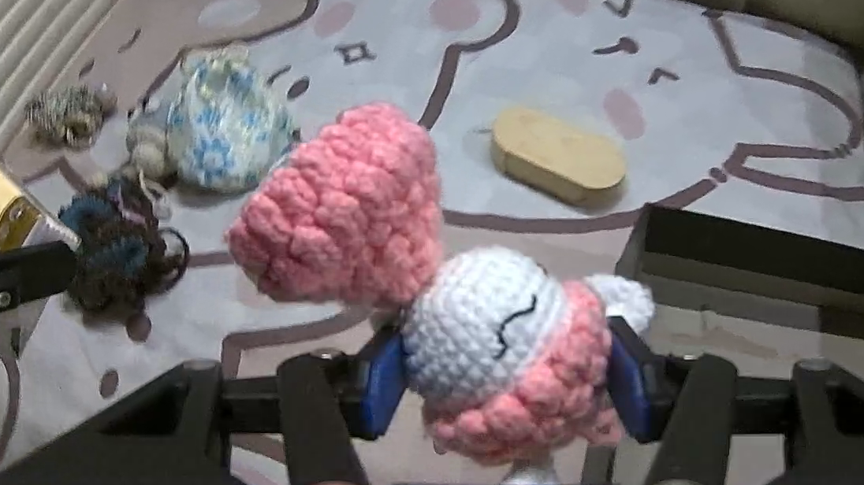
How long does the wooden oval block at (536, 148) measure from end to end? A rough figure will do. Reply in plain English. Around 9cm long.
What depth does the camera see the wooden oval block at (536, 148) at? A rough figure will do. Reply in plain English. Estimated at 38cm.
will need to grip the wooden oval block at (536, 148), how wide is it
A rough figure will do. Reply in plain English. It's about 5cm across.
